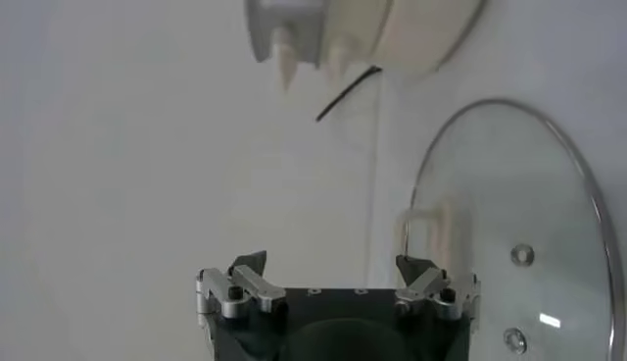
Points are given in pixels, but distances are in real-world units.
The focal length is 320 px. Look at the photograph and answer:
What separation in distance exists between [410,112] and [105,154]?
56.5 cm

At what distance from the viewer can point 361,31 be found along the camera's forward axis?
0.976ft

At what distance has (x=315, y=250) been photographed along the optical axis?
2.100 ft

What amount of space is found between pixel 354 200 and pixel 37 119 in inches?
25.23

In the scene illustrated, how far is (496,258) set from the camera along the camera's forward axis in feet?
0.876

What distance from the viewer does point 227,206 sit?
0.628 m

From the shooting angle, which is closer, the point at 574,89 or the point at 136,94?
the point at 574,89

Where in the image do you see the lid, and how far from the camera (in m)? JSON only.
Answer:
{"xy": [510, 226], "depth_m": 0.251}

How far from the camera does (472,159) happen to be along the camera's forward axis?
0.991 feet

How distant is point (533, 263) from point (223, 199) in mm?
520

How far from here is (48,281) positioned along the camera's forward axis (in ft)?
1.968

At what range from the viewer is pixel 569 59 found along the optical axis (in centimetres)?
19.8

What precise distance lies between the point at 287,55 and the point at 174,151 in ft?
1.308

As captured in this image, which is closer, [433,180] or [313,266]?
[433,180]

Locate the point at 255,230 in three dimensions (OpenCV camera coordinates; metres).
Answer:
(-0.114, 0.086, 0.631)

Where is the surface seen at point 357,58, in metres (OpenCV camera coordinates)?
(0.043, -0.127, 0.321)

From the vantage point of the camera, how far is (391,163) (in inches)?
21.82

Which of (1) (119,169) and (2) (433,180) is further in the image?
(1) (119,169)
